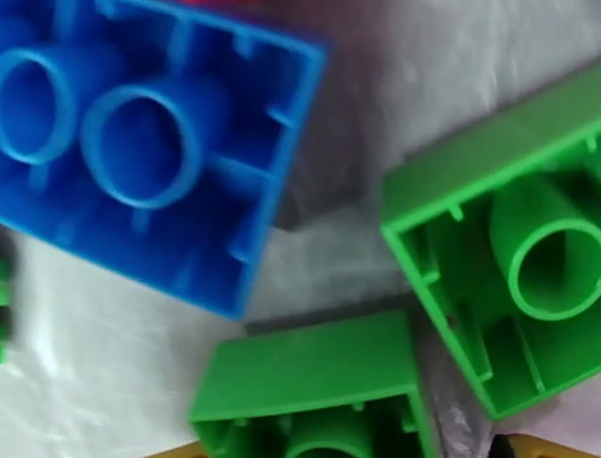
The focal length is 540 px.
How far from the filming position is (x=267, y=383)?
7.1 cm

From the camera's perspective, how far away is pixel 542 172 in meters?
0.064

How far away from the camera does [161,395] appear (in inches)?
3.93

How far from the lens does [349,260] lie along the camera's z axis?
3.26 inches

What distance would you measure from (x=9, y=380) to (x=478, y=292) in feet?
0.336

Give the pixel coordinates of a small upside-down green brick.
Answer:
[329,452]

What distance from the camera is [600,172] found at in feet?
0.192

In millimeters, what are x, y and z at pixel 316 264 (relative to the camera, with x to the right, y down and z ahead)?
(2, 5, 84)

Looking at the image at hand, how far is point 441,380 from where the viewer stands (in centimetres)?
9.0

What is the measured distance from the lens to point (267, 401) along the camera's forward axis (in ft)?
0.220

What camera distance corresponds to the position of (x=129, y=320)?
0.093 m

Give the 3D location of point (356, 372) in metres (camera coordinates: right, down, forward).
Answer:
(0.007, 0.019, 0.069)

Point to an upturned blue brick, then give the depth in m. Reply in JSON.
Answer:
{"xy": [99, 119], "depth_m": 0.055}

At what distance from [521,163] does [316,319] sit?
47 mm

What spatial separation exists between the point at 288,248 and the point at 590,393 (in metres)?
0.063

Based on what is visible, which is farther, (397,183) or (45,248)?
(45,248)

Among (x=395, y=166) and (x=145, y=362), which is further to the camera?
(x=145, y=362)

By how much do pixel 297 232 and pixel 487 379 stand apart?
35mm
